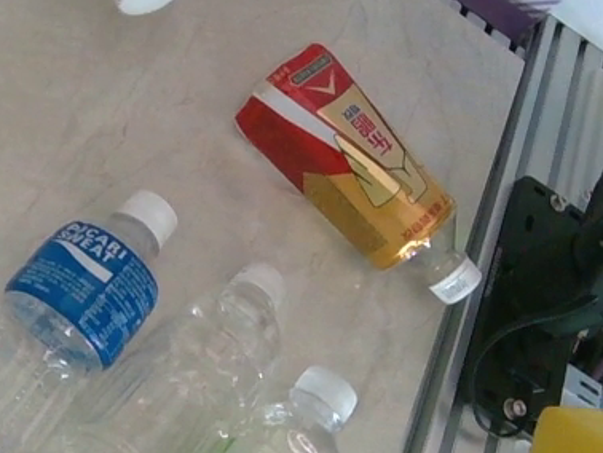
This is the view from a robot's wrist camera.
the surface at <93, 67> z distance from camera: 0.39 m
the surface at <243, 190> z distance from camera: 0.41 m
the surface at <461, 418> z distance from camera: 0.42 m
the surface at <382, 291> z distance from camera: 0.43 m
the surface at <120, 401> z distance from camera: 0.31 m
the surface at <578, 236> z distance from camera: 0.39 m
